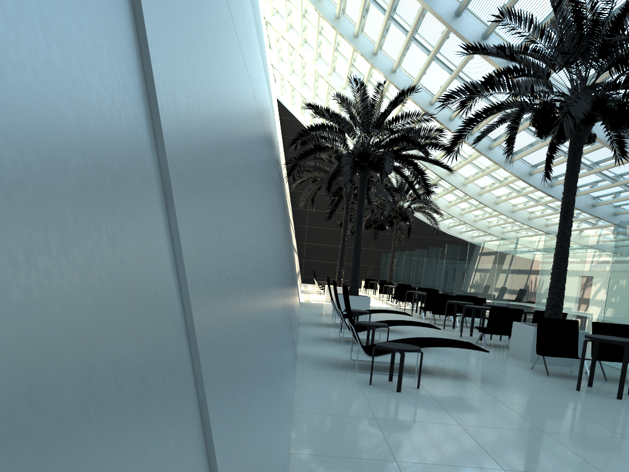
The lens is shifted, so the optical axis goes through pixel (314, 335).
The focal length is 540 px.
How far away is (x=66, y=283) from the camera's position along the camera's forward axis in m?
0.69

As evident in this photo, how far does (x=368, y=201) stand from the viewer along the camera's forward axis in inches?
889

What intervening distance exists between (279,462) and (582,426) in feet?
12.6

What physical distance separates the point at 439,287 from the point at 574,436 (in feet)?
60.7

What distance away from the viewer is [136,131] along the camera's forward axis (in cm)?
111

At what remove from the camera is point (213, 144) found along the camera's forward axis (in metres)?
2.11

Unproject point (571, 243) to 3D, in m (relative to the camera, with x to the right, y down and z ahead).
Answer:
(5.76, -2.07, 12.00)

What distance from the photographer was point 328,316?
15166mm

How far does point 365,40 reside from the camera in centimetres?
2035

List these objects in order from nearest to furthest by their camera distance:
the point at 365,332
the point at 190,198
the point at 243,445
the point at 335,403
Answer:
the point at 190,198 → the point at 243,445 → the point at 335,403 → the point at 365,332

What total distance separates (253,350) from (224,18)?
7.44ft

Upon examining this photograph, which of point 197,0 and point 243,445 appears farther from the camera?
point 197,0

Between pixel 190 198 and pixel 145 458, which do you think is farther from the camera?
pixel 190 198

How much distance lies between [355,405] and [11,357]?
5.10 m

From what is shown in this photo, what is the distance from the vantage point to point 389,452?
421cm

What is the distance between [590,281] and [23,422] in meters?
12.2

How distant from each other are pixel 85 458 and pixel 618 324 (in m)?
9.91

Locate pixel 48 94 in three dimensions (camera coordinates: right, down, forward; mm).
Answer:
(-355, -323, 716)

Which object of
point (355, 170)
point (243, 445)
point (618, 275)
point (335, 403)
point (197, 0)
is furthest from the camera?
point (355, 170)

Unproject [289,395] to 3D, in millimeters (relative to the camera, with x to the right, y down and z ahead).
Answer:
(-232, 557, 4995)

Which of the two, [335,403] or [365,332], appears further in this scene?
[365,332]

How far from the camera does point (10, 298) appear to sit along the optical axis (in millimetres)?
558

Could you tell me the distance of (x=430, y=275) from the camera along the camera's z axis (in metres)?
23.6
